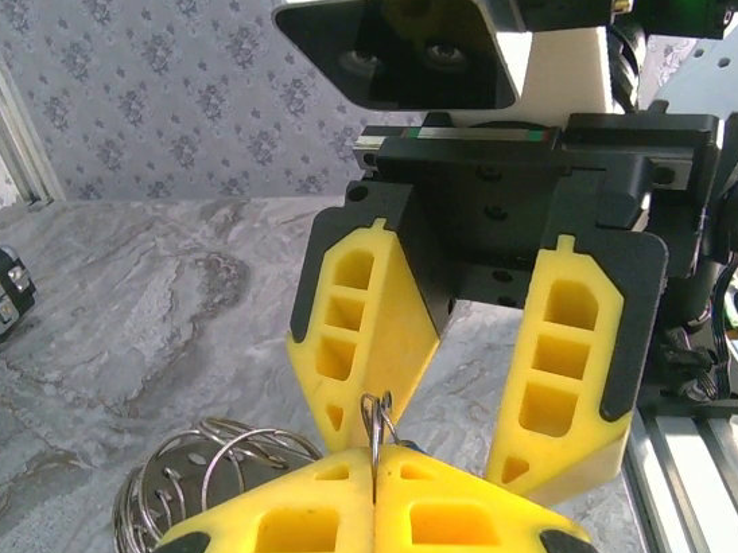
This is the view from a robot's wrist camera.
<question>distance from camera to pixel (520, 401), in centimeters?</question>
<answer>11.3</answer>
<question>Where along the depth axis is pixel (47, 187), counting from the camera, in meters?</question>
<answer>0.785</answer>
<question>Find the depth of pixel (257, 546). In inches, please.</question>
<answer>2.6</answer>
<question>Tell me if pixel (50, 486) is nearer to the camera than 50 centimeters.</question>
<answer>yes</answer>
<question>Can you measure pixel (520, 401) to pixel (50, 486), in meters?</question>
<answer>0.328</answer>
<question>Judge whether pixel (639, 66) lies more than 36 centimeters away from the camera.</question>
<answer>no</answer>
